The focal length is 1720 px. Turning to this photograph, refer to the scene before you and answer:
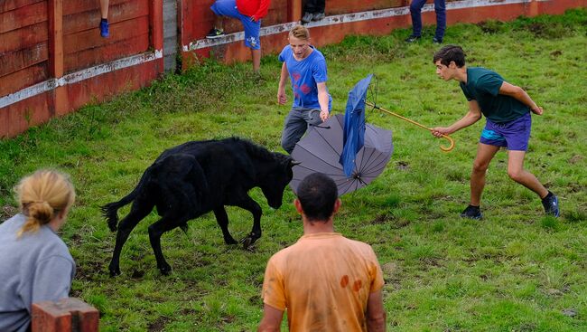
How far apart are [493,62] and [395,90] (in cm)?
324

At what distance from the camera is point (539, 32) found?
30299 mm

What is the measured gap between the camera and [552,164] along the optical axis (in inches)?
739

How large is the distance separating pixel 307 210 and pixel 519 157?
25.9 ft

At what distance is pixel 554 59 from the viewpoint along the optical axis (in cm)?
2733

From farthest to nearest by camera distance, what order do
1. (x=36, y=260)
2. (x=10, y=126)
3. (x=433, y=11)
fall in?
(x=433, y=11), (x=10, y=126), (x=36, y=260)

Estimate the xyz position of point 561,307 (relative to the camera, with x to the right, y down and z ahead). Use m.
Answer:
(1.93, 1.01, 12.40)

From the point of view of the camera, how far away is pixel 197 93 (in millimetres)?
22877

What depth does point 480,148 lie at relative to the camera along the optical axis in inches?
607

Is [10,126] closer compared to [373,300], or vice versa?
[373,300]

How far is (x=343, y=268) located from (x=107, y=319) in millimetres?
4923

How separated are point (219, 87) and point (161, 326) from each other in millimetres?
11710

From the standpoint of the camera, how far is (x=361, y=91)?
48.9 ft

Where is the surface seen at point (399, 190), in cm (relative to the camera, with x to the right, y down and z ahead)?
(108, 25, 1758)

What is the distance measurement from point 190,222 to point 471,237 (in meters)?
2.62

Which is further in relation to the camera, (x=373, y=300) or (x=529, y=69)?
(x=529, y=69)

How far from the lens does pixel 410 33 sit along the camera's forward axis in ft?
96.5

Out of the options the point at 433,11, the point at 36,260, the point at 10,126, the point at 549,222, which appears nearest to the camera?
the point at 36,260

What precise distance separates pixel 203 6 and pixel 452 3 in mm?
7111

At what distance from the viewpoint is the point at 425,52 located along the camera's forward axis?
27.9 metres

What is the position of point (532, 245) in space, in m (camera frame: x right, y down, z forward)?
(2.04, 0.68, 14.70)

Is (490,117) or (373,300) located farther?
(490,117)

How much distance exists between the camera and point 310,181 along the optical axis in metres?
7.66
